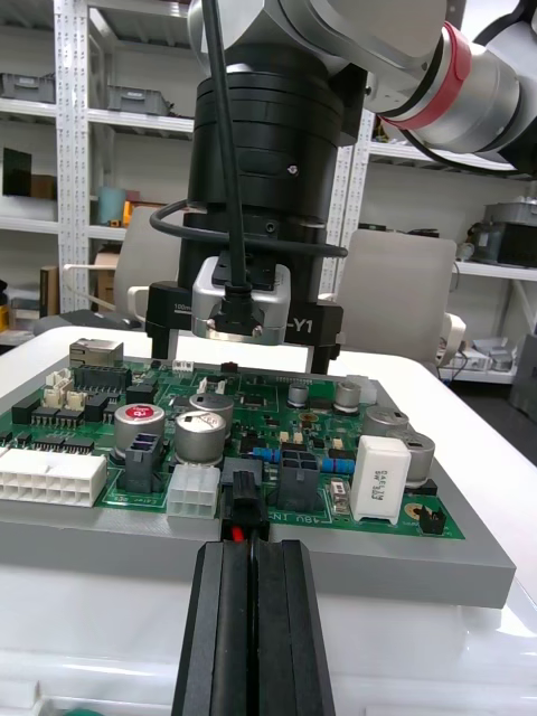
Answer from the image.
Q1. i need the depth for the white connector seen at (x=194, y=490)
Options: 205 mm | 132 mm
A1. 132 mm

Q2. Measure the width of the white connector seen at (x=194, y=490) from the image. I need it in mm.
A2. 15 mm

